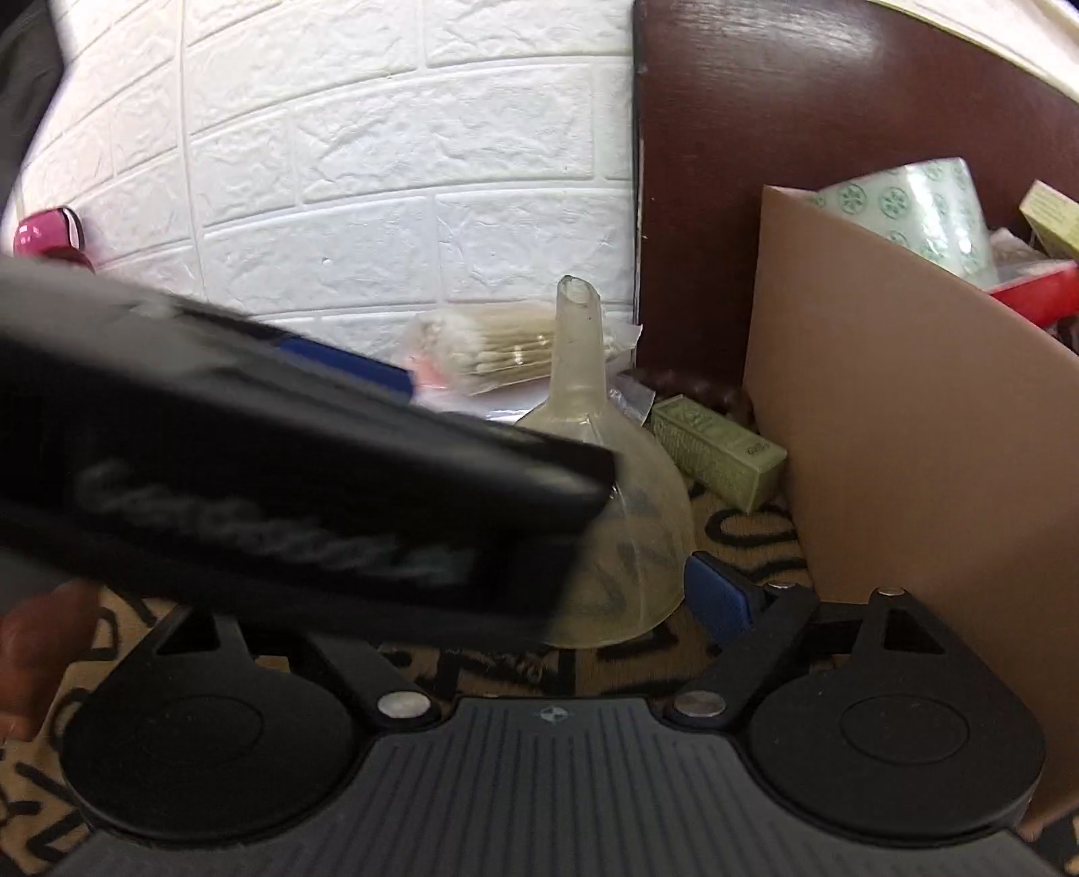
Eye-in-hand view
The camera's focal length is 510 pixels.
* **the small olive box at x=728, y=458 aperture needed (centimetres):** 2.9
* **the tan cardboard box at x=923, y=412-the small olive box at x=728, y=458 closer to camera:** tan cardboard box
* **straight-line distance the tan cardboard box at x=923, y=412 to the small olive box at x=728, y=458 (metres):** 0.102
